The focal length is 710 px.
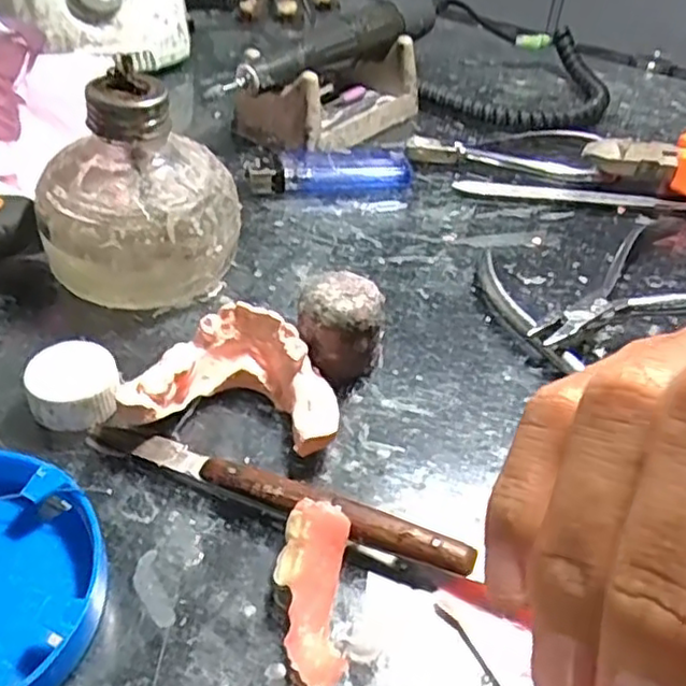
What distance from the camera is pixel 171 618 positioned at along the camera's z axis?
0.19m

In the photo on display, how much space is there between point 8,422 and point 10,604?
0.07 meters

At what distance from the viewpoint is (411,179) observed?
357mm

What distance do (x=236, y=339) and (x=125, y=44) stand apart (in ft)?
0.85

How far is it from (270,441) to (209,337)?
4.1cm

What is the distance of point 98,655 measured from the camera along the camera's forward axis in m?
0.18

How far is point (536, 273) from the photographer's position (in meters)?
0.31

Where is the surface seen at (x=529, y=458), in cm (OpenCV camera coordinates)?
(3.2, 2.0, 12.2)

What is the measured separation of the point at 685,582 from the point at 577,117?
38.6 centimetres

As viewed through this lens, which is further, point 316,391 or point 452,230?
point 452,230

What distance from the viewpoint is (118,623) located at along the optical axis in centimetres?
18.5

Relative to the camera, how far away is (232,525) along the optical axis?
0.688 feet

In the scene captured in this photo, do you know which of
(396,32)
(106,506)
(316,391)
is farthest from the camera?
(396,32)

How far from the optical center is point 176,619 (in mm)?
187

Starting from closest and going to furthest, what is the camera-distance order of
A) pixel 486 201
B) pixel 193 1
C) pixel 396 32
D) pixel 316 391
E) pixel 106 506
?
pixel 106 506 < pixel 316 391 < pixel 486 201 < pixel 396 32 < pixel 193 1

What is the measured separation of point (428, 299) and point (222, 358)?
0.09m

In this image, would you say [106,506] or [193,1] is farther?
[193,1]

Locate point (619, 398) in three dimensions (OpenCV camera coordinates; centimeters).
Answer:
(3.9, 0.8, 10.0)

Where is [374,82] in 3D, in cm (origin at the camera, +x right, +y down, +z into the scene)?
(1.9, -15.6, 42.2)

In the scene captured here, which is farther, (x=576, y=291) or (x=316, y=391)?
(x=576, y=291)

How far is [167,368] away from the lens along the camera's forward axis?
0.23 metres

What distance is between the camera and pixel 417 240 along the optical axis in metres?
0.33

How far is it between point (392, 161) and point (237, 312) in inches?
6.10
